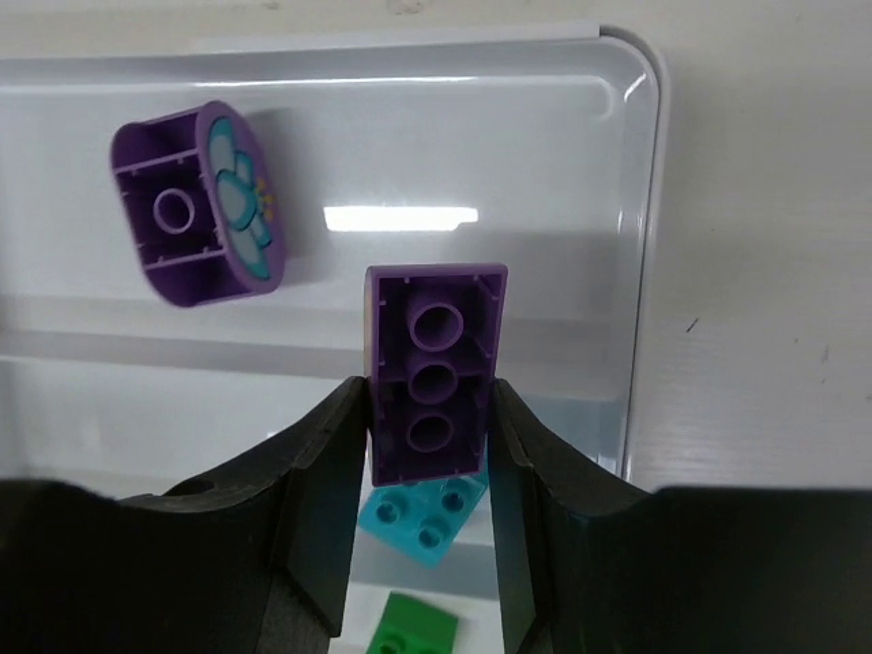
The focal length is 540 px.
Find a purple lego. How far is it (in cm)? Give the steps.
Position in the image: (188, 169)
Endpoints: (176, 115), (224, 298)
Apparent size = √((224 − 176)² + (298 − 115)²) = 189 px
Actual size ≈ 6.0 cm
Depth = focal length × actual size / apparent size = 540 × 6.0 / 189 = 17.1 cm
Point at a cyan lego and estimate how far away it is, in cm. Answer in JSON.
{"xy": [418, 517], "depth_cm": 17.5}
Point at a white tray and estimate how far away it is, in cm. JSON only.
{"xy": [527, 136], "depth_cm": 18.0}
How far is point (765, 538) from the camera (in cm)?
3.2
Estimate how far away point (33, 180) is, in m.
0.21
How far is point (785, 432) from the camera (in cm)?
19.5
